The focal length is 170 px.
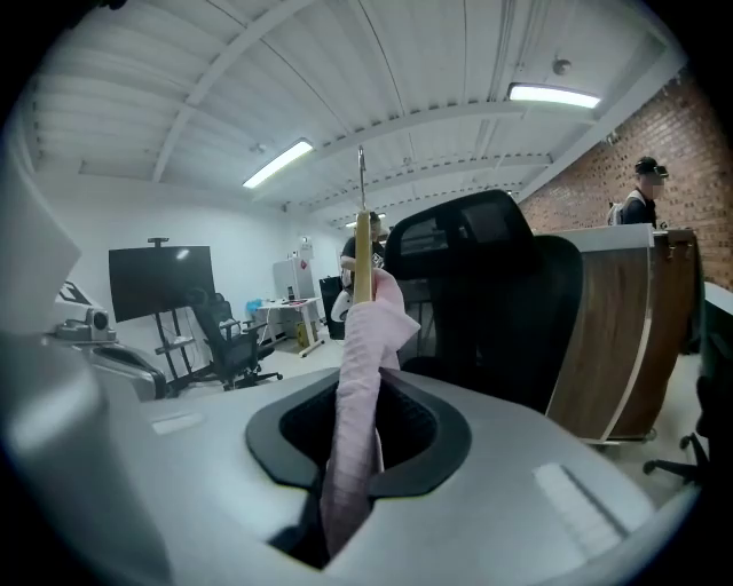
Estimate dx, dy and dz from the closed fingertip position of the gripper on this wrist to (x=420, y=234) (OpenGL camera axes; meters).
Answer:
(0.145, 0.190, -0.293)

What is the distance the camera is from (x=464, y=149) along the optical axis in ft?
7.322

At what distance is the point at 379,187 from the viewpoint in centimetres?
334.2

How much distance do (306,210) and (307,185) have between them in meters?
1.140

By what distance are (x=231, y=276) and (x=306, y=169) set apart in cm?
215.1

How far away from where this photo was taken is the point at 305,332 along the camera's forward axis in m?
2.608

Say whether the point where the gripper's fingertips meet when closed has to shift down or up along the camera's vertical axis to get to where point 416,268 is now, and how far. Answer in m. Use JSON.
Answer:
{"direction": "up", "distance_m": 0.108}

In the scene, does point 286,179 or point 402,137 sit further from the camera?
point 286,179

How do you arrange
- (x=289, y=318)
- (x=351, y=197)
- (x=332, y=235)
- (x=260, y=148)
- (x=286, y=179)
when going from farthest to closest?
(x=332, y=235) > (x=351, y=197) > (x=289, y=318) > (x=286, y=179) > (x=260, y=148)

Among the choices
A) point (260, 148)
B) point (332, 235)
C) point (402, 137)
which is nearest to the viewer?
point (260, 148)

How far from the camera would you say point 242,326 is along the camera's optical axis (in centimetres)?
241.5

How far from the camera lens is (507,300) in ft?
0.918

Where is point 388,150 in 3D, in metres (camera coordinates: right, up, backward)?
(0.392, 2.229, -2.306)

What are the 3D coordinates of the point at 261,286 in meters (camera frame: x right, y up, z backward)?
(-1.946, 0.061, -3.001)

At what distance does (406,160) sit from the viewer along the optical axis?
2636mm

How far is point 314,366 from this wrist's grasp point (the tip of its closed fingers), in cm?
227.1

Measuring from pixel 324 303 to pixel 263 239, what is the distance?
1824 mm

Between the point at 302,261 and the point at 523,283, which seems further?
the point at 302,261

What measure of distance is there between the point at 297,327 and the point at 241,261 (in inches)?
61.09

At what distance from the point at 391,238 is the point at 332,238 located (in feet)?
16.279

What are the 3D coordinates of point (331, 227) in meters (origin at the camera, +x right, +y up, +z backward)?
(-1.002, 1.926, -5.072)

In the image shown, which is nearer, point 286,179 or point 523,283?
point 523,283

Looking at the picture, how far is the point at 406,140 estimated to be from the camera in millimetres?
2072

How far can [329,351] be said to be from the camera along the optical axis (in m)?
2.460

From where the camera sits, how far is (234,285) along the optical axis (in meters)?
2.519

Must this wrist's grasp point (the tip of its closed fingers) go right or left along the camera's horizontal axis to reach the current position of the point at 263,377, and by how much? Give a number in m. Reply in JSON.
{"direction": "left", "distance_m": 1.093}

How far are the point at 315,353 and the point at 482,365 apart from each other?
2.510m
